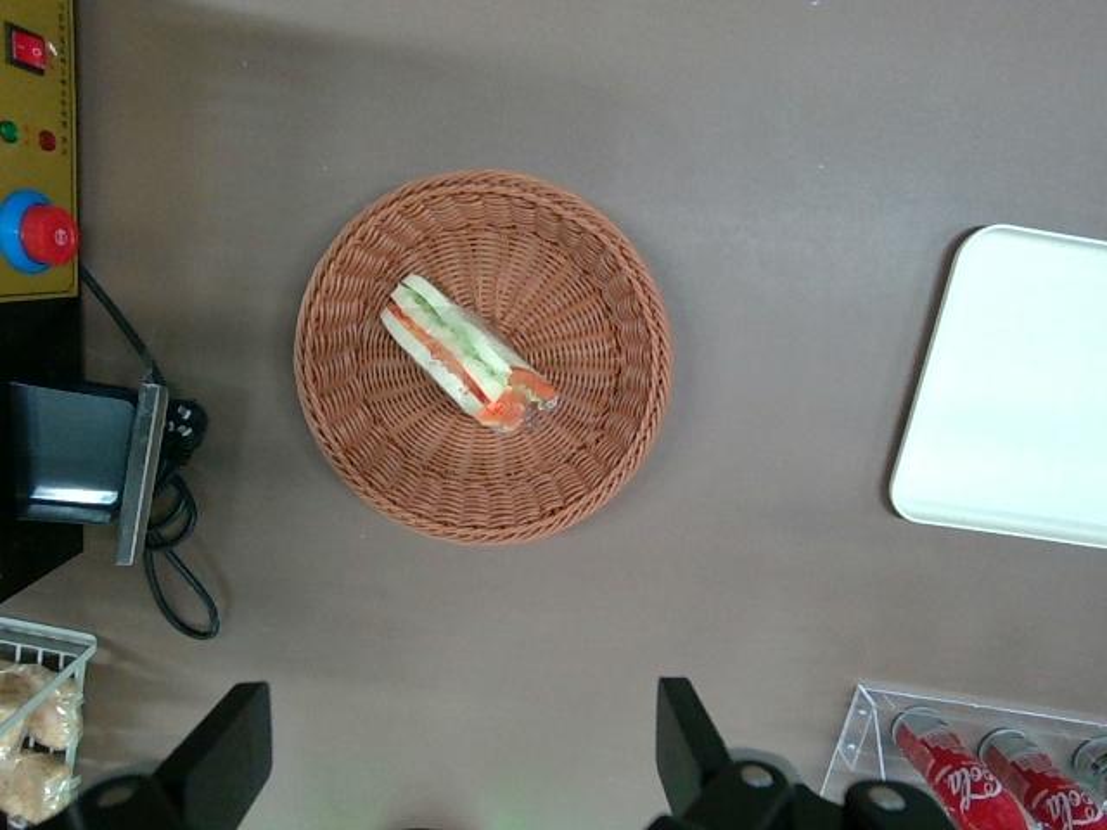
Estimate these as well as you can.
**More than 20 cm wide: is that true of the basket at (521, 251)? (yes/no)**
Yes.

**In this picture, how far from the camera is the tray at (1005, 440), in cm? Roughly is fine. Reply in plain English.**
The distance from the camera to the tray at (1005, 440) is 60 cm.

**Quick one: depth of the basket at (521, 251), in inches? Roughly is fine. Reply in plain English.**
The distance between the lens and the basket at (521, 251) is 21 in.

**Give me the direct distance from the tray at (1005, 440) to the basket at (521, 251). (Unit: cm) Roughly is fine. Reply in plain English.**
The distance of the tray at (1005, 440) from the basket at (521, 251) is about 46 cm.

